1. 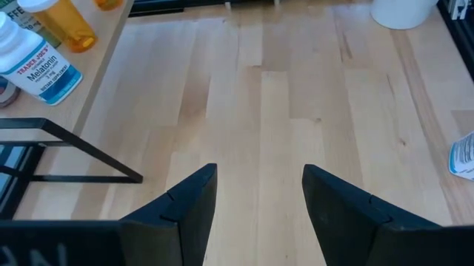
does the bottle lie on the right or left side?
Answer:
left
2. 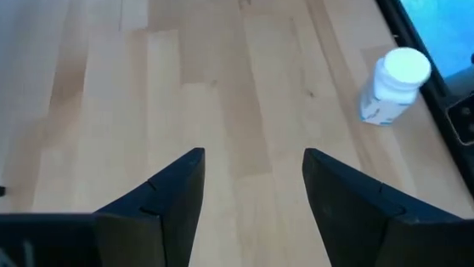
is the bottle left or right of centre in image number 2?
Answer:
right
